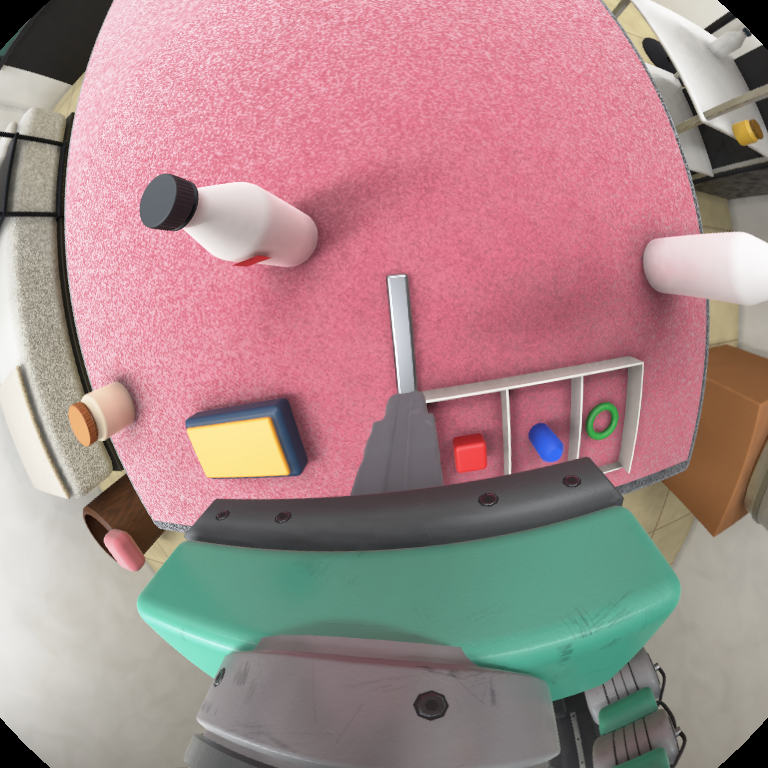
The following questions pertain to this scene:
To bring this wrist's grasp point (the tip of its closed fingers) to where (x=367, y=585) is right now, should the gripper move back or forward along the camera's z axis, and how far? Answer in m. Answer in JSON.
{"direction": "back", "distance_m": 0.138}

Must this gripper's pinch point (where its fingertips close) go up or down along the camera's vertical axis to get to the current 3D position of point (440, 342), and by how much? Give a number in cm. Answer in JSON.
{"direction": "up", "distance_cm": 5.8}

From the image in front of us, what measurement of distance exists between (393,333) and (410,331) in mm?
17

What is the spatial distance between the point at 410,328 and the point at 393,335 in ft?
0.059

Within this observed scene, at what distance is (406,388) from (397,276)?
11.2cm

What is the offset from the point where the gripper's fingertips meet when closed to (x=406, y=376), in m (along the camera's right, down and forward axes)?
(0.008, -0.024, 0.125)

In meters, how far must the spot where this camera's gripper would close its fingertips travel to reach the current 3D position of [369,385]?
0.144

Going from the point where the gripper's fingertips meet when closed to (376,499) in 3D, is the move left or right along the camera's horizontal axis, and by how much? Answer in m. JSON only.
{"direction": "left", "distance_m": 0.017}

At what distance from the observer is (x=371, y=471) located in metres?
0.104

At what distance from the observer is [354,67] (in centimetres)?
21.2

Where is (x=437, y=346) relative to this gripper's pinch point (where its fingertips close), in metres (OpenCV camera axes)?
(0.039, -0.054, 0.120)

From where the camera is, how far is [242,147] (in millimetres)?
252

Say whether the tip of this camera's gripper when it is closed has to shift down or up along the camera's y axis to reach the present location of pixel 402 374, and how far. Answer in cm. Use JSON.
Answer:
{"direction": "up", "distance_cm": 2.6}

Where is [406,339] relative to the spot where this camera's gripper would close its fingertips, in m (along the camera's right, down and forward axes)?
(0.007, -0.060, 0.113)

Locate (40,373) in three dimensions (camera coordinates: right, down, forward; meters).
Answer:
(-1.640, -0.050, 0.793)

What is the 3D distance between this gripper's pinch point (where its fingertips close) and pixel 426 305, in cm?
14.6

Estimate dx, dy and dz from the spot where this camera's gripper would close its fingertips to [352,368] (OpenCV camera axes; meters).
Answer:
(-0.048, -0.033, 0.136)

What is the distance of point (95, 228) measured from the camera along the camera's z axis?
290 mm

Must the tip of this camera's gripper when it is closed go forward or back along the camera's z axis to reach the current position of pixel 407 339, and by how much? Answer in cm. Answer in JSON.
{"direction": "forward", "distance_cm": 11.3}

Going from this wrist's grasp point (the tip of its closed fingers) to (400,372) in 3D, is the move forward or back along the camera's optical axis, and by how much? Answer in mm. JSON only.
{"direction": "forward", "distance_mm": 124}
